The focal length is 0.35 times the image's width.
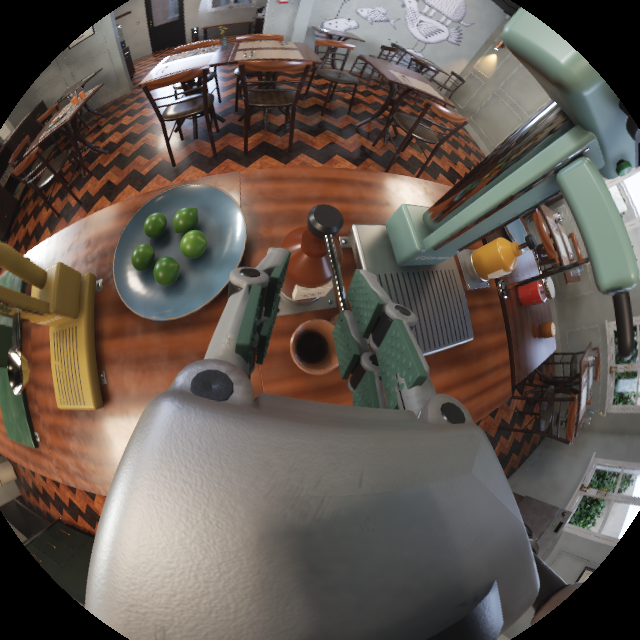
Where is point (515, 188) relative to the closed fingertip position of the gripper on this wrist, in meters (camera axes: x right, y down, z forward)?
(0.197, -0.124, 0.005)

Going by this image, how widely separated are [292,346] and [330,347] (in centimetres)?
6.8

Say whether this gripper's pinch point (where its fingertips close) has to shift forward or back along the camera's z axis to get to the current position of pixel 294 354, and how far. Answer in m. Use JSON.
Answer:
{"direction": "forward", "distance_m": 0.149}

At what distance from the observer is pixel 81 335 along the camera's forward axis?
0.753 feet

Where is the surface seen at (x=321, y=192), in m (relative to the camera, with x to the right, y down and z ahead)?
(0.003, -0.250, 0.391)

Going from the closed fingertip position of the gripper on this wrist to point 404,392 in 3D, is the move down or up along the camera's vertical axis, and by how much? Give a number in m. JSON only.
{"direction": "down", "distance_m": 0.029}

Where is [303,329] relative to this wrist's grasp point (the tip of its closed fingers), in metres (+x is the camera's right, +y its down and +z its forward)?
(-0.018, 0.019, 0.169)

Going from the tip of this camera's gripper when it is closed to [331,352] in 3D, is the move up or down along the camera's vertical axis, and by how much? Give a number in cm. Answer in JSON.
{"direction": "down", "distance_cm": 5.3}

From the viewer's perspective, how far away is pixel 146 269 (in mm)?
281

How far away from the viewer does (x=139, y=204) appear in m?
0.310

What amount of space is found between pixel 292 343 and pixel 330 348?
6.8 centimetres

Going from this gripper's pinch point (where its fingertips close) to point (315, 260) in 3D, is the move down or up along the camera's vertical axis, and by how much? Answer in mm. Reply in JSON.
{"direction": "up", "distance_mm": 55}

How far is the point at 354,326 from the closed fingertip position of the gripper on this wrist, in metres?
0.027

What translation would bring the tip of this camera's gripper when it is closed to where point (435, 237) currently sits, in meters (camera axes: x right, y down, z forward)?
(0.166, -0.110, 0.144)

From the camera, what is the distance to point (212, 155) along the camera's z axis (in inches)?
51.18

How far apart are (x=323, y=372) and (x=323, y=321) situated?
6.6cm

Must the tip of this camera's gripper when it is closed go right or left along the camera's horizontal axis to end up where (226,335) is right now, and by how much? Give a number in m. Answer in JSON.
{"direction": "left", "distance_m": 0.020}

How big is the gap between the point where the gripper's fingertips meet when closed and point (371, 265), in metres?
0.255

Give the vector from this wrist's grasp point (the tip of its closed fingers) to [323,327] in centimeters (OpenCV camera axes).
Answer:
(0.8, 1.7, 17.7)

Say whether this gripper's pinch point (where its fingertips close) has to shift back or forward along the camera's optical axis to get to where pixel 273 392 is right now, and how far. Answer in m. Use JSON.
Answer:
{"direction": "forward", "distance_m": 0.192}
